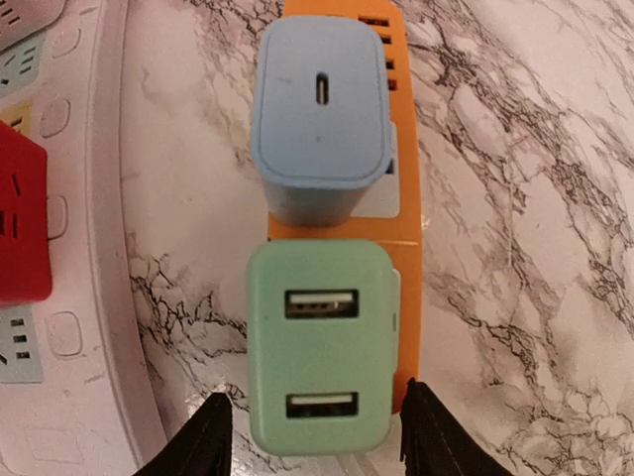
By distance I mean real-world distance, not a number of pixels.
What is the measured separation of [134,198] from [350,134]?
0.11 m

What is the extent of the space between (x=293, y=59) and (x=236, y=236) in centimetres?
8.1

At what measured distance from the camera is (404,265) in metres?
0.10

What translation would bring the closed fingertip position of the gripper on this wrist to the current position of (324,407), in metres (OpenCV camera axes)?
(0.002, -0.022, -0.039)

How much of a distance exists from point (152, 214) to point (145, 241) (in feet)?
0.04

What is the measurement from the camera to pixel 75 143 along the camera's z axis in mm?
105

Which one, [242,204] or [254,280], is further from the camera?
[242,204]

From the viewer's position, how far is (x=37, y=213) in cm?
9.3

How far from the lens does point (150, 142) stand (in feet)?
0.45

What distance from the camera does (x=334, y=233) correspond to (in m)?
0.10

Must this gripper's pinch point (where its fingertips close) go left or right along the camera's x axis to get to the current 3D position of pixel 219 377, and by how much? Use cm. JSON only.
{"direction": "left", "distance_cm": 3.7}

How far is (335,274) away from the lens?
57 mm

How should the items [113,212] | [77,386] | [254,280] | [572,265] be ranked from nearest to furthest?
[254,280] < [77,386] < [113,212] < [572,265]

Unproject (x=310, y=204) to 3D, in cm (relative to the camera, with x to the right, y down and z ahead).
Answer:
(0.0, -0.7, 7.4)

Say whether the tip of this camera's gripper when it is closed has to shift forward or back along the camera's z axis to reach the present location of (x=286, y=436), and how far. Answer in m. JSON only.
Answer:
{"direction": "back", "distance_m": 0.041}

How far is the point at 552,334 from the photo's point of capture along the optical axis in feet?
0.44

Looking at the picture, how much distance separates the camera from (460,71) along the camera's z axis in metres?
0.15

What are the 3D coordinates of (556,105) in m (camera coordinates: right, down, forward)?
(0.143, -0.075, 0.152)

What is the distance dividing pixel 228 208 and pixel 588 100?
22.5cm

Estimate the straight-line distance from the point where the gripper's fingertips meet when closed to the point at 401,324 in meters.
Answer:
0.04

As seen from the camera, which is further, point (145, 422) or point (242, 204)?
point (242, 204)

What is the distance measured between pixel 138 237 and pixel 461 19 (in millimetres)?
203

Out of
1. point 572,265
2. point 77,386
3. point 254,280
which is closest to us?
point 254,280

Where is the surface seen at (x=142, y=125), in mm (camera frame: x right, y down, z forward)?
(-76, -50, 137)

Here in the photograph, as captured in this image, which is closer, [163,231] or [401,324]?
[401,324]

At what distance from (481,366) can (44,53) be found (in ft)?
0.81

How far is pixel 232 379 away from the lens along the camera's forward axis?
0.12 meters
